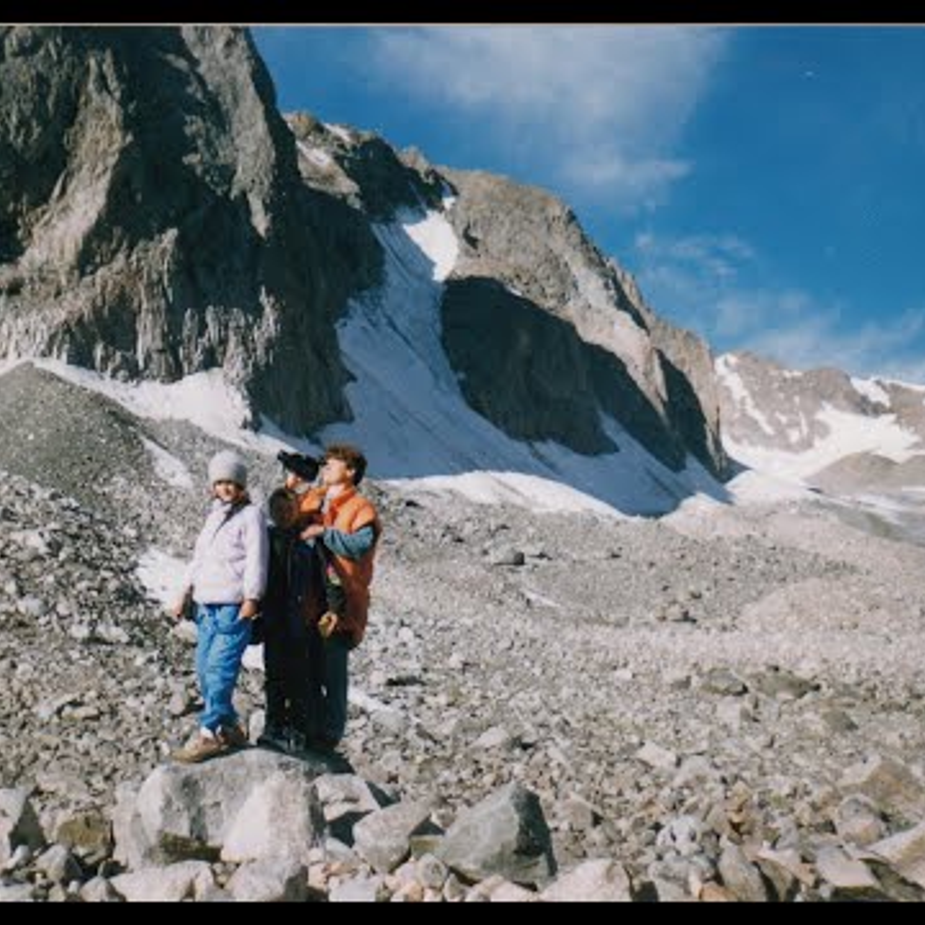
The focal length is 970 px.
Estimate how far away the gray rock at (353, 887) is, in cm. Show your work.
Opposite edges: (329, 890), (386, 890)
Physical span ~ 32.5 cm
Span in pixels = 386 - 329 = 57 px
Depth = focal length * physical span / span in pixels = 970 * 32.5 / 57 = 553.1 cm
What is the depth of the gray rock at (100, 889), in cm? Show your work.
Opposite edges: (80, 896), (121, 896)
Physical span ~ 23.3 cm
Span in pixels = 121 - 80 = 41 px
Depth = focal length * physical span / span in pixels = 970 * 23.3 / 41 = 551.2 cm
